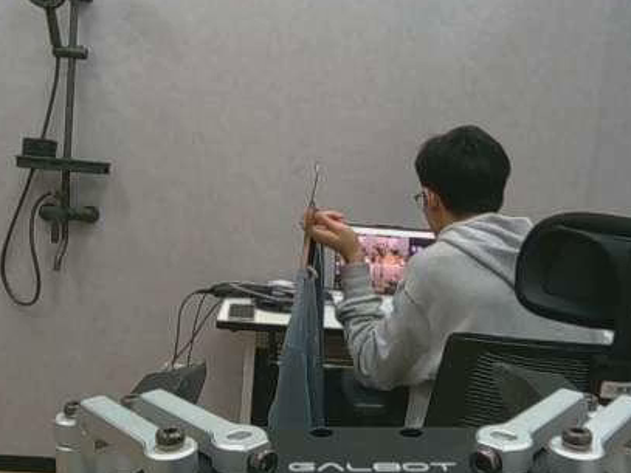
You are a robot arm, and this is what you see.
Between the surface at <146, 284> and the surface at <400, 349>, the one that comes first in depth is the surface at <400, 349>.
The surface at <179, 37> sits 6.7 ft from the camera.
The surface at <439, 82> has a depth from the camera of 6.9 ft.
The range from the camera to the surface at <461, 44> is 6.8 ft.
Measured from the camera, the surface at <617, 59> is 6.7 ft away.
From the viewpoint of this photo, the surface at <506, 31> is 6.9 ft away.
